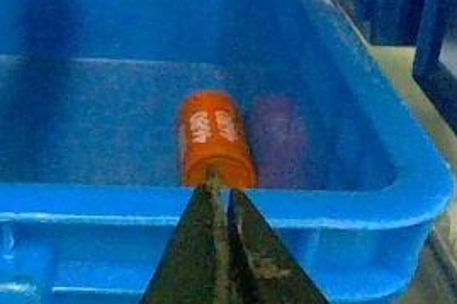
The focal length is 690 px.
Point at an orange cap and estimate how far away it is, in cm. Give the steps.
Position in the image: (213, 135)
Endpoints: (178, 142), (244, 138)
Apparent span = sqrt((244 - 178)**2 + (142 - 138)**2) = 66 px
Real span ~ 4.3 cm
Depth = focal length * real span / apparent span = 690 * 4.3 / 66 = 45.0 cm
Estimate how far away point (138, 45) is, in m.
0.611
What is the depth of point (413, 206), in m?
0.175
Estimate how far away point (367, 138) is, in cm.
21.9
